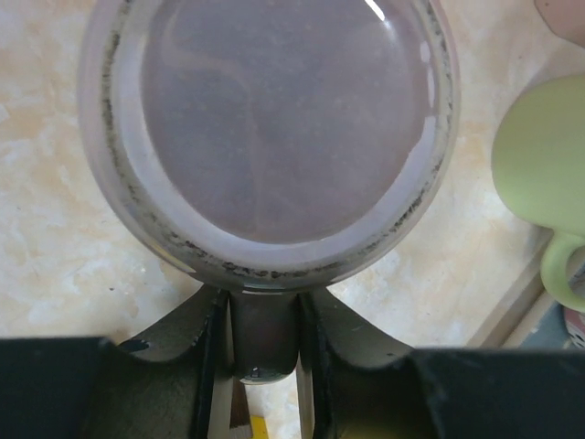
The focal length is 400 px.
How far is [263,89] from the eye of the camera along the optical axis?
9.4 centimetres

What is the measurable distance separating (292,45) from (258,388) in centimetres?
18.7

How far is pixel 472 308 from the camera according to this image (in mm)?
239

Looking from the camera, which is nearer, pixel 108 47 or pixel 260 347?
pixel 108 47

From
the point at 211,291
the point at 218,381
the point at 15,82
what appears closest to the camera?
the point at 218,381

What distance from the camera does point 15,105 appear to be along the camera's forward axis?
0.17 metres

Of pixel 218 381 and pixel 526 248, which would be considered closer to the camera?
pixel 218 381

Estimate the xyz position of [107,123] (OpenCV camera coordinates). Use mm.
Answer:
(-43, -22, 88)

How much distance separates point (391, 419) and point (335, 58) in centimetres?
7.9

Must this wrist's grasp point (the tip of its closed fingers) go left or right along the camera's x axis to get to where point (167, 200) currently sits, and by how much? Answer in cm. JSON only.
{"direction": "left", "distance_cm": 1.9}

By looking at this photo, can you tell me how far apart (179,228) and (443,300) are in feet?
0.61

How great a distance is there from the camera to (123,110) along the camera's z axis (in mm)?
89

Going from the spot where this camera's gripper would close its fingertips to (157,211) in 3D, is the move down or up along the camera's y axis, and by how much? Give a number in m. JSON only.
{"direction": "up", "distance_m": 0.021}

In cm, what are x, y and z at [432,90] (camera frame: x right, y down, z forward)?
(3.5, -3.3, 10.2)

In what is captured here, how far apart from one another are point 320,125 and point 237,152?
0.070 feet

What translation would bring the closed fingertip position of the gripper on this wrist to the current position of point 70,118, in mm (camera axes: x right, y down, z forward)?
(-91, -66, 25)

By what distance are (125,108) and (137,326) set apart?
143mm

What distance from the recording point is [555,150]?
185 mm

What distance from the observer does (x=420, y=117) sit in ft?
0.33

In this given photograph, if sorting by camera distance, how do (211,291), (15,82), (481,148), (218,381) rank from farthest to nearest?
1. (481,148)
2. (15,82)
3. (211,291)
4. (218,381)

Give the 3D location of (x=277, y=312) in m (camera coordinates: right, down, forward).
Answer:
(-0.005, 0.026, 0.113)

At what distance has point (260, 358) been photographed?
115 mm

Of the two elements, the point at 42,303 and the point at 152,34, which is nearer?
the point at 152,34

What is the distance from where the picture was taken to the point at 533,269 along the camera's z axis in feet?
0.79

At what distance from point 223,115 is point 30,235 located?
0.14 m

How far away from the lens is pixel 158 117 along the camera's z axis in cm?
9.1

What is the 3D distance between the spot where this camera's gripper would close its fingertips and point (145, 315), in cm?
8.8
